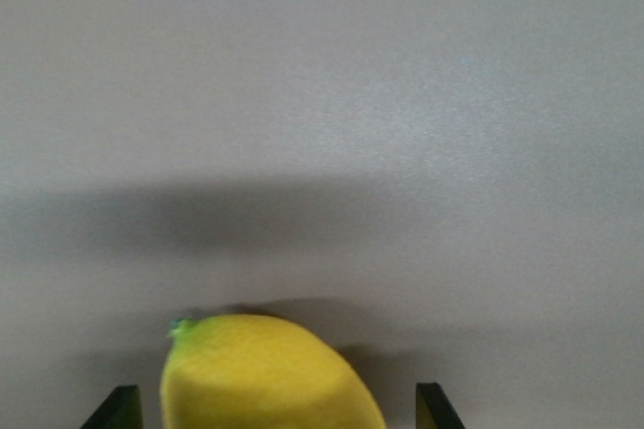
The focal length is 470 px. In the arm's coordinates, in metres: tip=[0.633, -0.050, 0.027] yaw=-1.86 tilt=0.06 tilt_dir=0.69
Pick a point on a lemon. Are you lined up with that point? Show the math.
Lemon: at (274, 424)
Going straight down, the gripper lands at: (279, 390)
Gap right in the picture ≈ 0.001 m
Gap up in the picture ≈ 0.000 m
Picture right, in the arm's axes = (cos(yaw), sin(yaw)) = (cos(-1.86), sin(-1.86)) = (-0.285, -0.958)
Picture up, in the arm's axes = (-sin(yaw), cos(yaw)) = (0.958, -0.285)
Move = gap right × picture right + gap up × picture up = 0.001 × (-0.285, -0.958) + 0.000 × (0.958, -0.285) = (0.000, -0.001) m
Goal = tip + move = (0.633, -0.050) + (0.000, -0.001) = (0.633, -0.051) m
Length of the move = √(0.000² + (-0.001)²) = 0.001 m
Lined up (within 0.02 m)? 0.001 < 0.02, so yes
